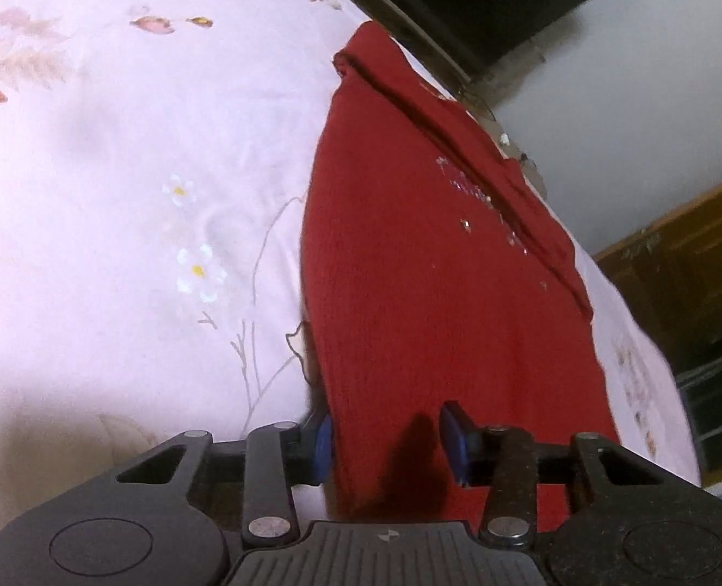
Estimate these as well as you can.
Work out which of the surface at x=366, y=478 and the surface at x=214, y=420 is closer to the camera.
Of the surface at x=214, y=420 and the surface at x=366, y=478, the one nearer the lens is the surface at x=214, y=420.
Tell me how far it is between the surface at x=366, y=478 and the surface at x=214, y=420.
The 3D distance between the surface at x=366, y=478 and the surface at x=214, y=420 comes to 60 mm.
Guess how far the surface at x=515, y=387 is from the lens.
Judging by eye, the surface at x=515, y=387 is 259 mm from the camera.
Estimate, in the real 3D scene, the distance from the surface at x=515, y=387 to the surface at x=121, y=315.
Measured point to point, the surface at x=515, y=387 and the surface at x=121, y=315 are 240 mm apart.
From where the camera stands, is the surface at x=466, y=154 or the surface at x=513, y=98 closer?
Between the surface at x=466, y=154 and the surface at x=513, y=98, the one that comes first in depth is the surface at x=466, y=154.
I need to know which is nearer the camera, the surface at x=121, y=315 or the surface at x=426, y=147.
Between the surface at x=121, y=315 and the surface at x=426, y=147, the one that comes first in depth is the surface at x=121, y=315.
